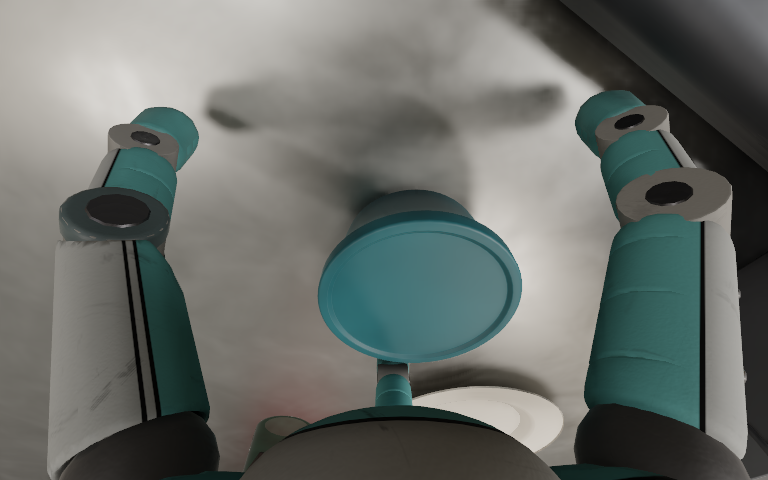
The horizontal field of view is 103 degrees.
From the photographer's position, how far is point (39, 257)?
20.3cm

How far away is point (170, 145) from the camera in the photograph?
111 mm

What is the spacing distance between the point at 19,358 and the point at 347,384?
28.6 cm

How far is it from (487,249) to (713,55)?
9.5 cm

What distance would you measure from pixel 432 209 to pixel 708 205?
3.65 inches

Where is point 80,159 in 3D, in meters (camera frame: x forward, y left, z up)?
(0.164, 0.161, 0.043)

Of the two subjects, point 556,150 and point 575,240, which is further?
point 575,240

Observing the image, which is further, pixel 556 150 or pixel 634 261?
pixel 556 150

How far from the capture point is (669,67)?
0.359 ft

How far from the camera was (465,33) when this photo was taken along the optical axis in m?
0.132

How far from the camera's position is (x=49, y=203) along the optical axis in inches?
7.07

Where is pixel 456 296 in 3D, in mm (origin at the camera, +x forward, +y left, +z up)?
(158, -37, -29)

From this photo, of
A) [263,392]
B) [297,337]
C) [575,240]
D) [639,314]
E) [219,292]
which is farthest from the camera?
[263,392]

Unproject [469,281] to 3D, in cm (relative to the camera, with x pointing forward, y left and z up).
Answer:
(15.2, -4.2, -2.0)

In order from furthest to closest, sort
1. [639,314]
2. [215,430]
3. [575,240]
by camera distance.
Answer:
[215,430], [575,240], [639,314]

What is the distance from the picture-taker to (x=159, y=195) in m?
0.094

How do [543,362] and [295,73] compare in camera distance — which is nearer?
[295,73]

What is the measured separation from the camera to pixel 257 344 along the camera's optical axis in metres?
0.260

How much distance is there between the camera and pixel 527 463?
2.9cm

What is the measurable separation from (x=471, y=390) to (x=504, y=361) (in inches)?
1.55

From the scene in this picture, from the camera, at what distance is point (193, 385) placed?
0.062 metres

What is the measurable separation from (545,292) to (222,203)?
225 millimetres

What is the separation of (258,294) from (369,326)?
99 millimetres
